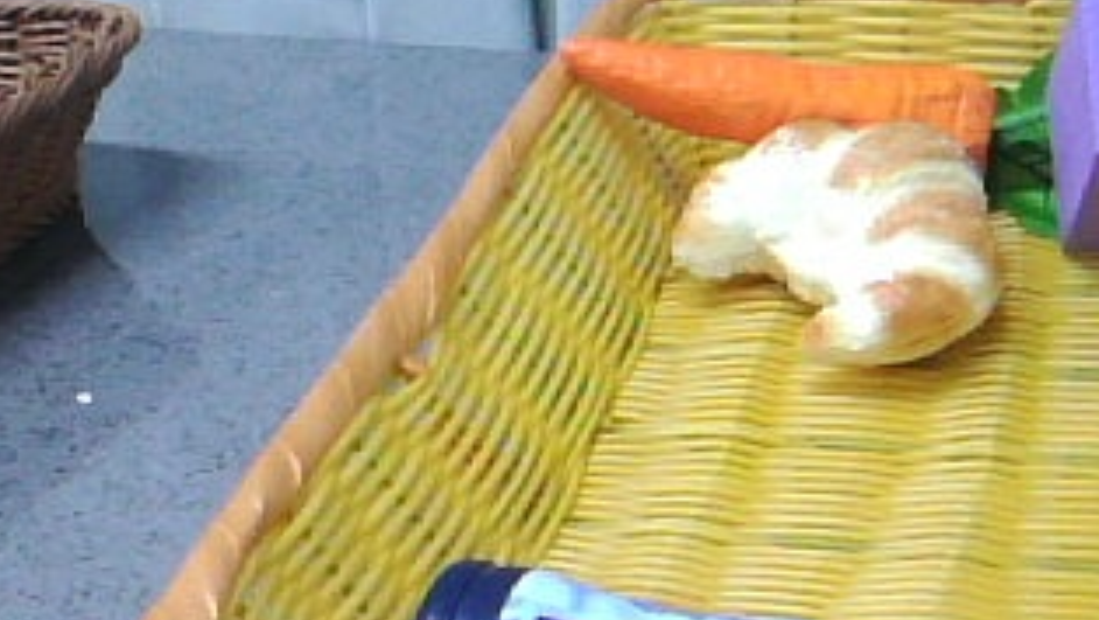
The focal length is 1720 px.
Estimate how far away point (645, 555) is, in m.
0.432
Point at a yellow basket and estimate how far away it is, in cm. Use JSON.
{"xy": [946, 541], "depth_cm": 42.4}
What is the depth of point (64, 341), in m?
0.566
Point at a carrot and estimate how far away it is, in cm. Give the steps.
Position in the image: (775, 82)
Opposite edges: (580, 81), (992, 116)
Span in pixels = sqrt((992 - 580)^2 + (116 - 81)^2) = 413 px
Physical span ≈ 12.9 cm
Distance from the camera = focal length * physical span / span in pixels = 1720 * 12.9 / 413 = 53.7 cm
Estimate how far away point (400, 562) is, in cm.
39.4
